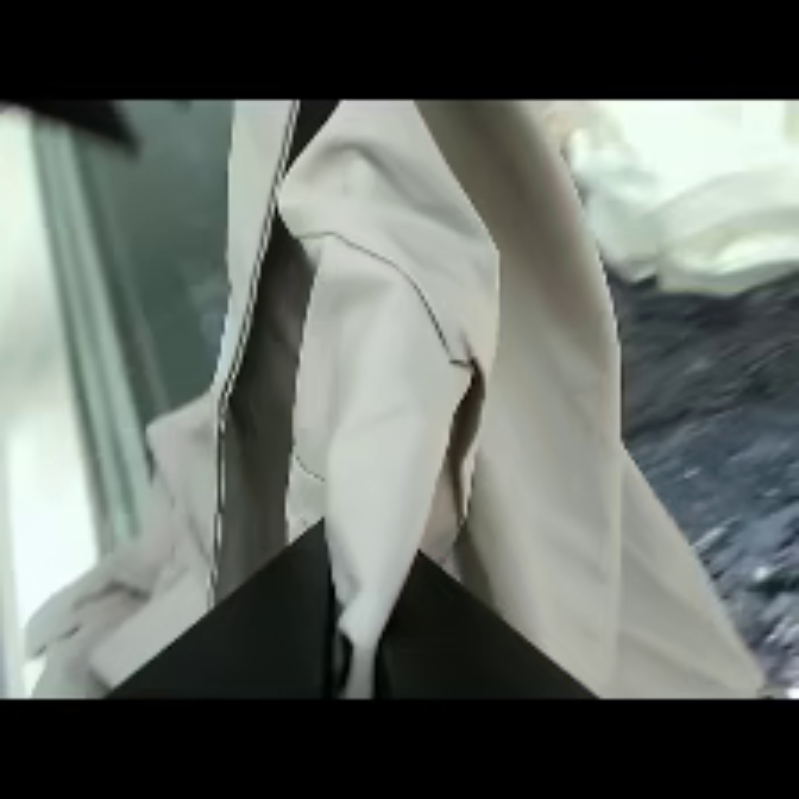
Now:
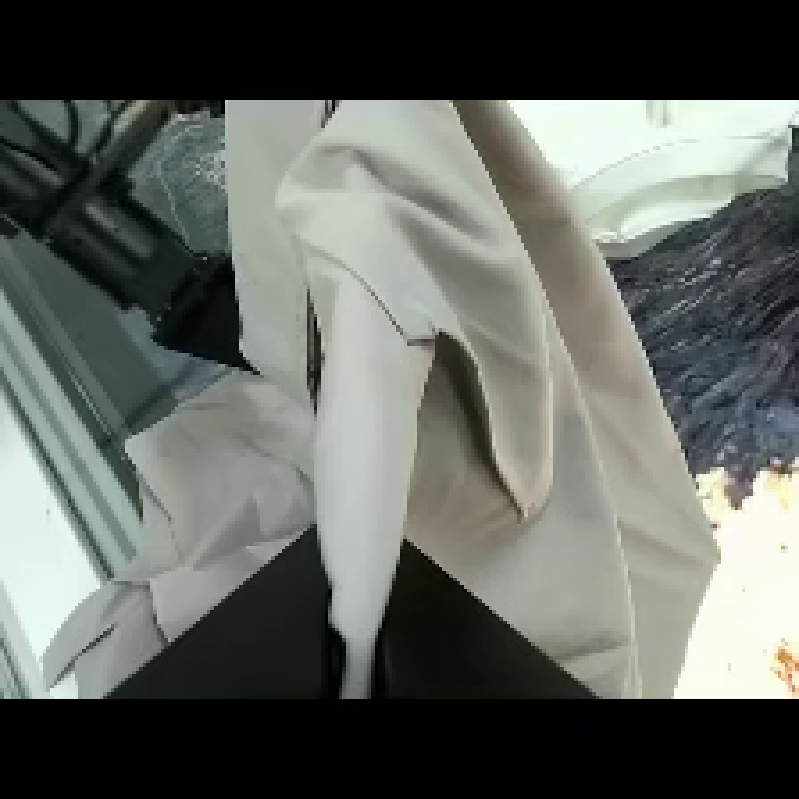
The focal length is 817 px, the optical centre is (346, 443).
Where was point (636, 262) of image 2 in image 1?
[732, 298]
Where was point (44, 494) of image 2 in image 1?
[73, 443]
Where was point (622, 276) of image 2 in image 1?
[712, 312]
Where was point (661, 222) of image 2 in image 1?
[770, 256]
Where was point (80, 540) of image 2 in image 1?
[92, 496]
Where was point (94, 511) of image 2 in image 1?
[112, 470]
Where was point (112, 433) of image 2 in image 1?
[149, 394]
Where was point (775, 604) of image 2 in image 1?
out of view
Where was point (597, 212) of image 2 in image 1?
[695, 234]
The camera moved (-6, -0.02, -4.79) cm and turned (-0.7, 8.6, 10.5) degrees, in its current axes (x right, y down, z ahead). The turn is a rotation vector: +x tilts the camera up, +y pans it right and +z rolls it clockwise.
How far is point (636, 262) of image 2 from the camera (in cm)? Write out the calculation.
Match in image 1: (732, 298)
Lens distortion: small
Corrected for the turn = (732, 298) rotated by (0.7, -8.6, -10.5) degrees = (561, 242)
Shift in x = 561 − 636 = -75 px
Pixels from centre = 561 − 346 = 215 px
Depth = (focal length × move right − pixels from centre × move ahead) / shift = (817 × (-6) − 215 × (-4.79)) / (-75) = (-4902 − (-1029.85)) / (-75) = -3872.15 / (-75) = 51.6 cm
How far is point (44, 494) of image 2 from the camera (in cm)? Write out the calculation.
Match in image 1: (73, 443)
Lens distortion: small
Corrected for the turn = (73, 443) rotated by (0.7, -8.6, -10.5) degrees = (-67, 497)
Shift in x = -67 − 44 = -111 px
Pixels from centre = -67 − 346 = -413 px
Depth = (focal length × move right − pixels from centre × move ahead) / shift = (817 × (-6) − (-413) × (-4.79)) / (-111) = (-4902 − 1978.27) / (-111) = -6880.27 / (-111) = 62.0 cm
